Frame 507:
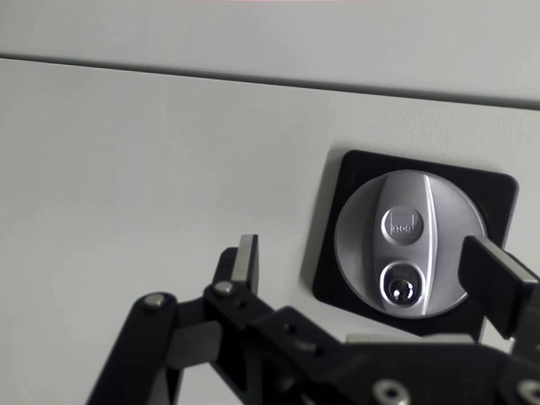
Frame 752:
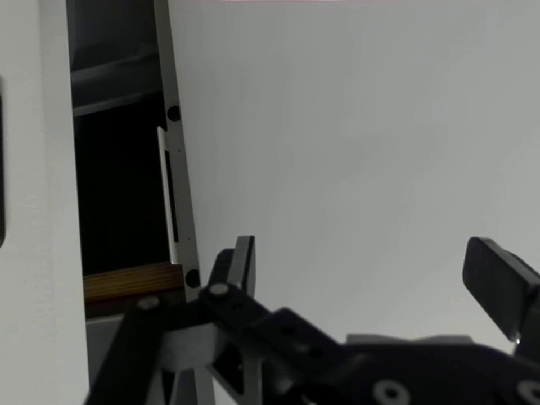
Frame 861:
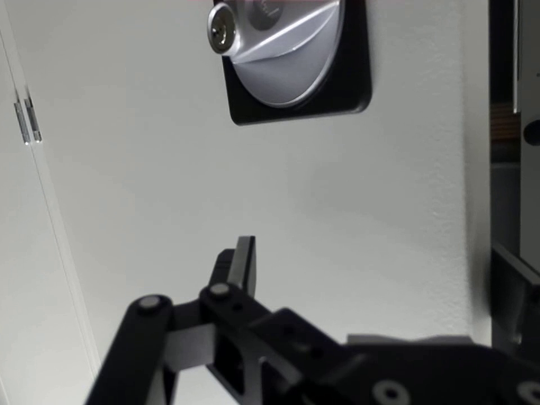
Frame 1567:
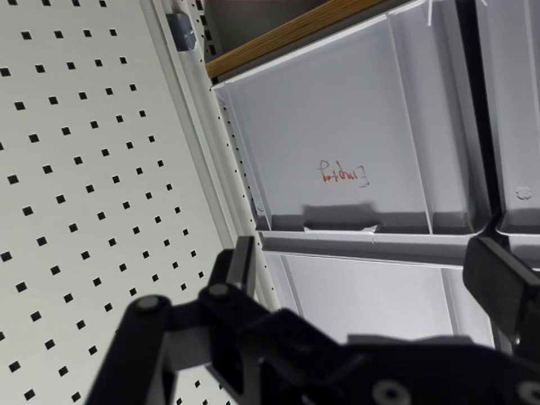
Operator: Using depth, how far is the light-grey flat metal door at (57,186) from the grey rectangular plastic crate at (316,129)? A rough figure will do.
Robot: 340mm.
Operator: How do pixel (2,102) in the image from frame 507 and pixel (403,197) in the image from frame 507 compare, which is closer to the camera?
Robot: Pixel (403,197) in the image from frame 507.
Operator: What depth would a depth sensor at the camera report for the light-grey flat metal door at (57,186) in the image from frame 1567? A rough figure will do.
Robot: 474mm.
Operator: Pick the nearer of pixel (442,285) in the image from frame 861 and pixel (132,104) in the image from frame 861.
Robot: Pixel (442,285) in the image from frame 861.
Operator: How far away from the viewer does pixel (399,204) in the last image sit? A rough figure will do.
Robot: 494mm.
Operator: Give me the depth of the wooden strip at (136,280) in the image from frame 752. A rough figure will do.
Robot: 351mm.
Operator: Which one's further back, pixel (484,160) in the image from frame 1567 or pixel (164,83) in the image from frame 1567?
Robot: Pixel (164,83) in the image from frame 1567.
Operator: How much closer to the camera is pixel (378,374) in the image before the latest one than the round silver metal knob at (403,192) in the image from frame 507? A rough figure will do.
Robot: 120mm.
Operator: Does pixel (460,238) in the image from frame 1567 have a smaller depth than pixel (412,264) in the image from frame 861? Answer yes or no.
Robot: No.
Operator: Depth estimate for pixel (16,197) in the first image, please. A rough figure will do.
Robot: 351mm.
